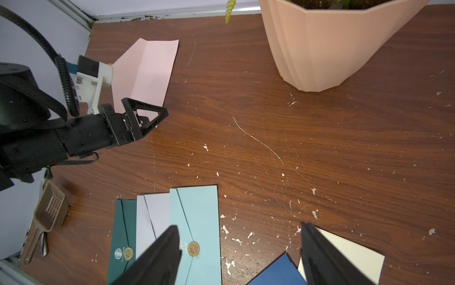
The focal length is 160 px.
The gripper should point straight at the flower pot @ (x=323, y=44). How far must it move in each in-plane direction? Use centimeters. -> 10.5 right, then 10.1 up
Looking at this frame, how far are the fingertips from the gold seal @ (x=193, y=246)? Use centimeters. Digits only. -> 27.2
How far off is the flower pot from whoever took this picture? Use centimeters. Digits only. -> 18.8
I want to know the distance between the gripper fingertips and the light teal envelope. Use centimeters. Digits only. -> 26.5
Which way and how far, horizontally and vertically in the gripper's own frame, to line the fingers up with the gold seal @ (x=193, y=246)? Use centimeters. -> 7.8 left, then 22.4 down
